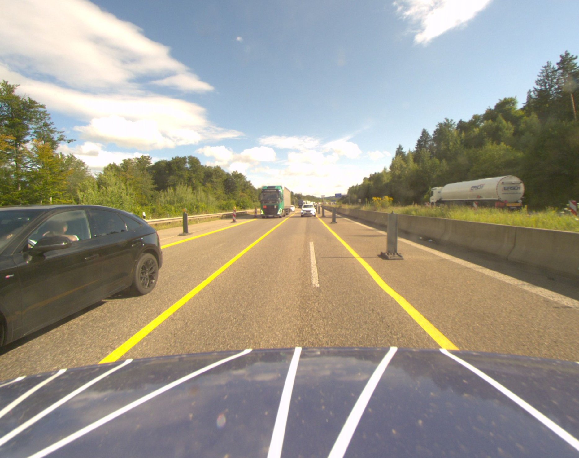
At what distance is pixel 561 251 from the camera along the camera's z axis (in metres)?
5.49

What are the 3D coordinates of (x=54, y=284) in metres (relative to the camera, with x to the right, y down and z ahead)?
(-2.64, 0.62, 3.35)

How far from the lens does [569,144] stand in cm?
2752

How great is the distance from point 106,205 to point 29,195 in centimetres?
1726

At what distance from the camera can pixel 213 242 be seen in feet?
43.2

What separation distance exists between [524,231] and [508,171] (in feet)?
127

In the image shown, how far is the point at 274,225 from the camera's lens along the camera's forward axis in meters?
22.7

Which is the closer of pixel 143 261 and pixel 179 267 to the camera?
pixel 143 261

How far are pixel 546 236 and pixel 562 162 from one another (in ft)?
107

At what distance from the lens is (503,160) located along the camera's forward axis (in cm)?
3852

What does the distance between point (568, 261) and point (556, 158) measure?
110ft

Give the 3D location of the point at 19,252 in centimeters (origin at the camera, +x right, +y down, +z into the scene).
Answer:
(-320, 26, 350)

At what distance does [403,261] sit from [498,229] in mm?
2700

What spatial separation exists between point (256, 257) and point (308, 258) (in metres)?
1.65

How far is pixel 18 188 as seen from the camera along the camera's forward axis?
4478 centimetres

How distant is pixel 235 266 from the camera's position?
795cm

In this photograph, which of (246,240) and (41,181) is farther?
(41,181)

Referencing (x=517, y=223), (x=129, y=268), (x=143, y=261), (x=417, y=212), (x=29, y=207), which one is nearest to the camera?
(x=129, y=268)

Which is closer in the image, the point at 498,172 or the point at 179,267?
the point at 179,267

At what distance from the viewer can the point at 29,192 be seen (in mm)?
44649

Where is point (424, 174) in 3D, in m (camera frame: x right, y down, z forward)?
(34.28, -13.92, 69.36)

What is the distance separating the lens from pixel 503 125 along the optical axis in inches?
2720

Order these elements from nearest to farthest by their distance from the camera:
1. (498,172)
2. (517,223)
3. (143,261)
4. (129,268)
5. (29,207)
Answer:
1. (129,268)
2. (143,261)
3. (517,223)
4. (498,172)
5. (29,207)
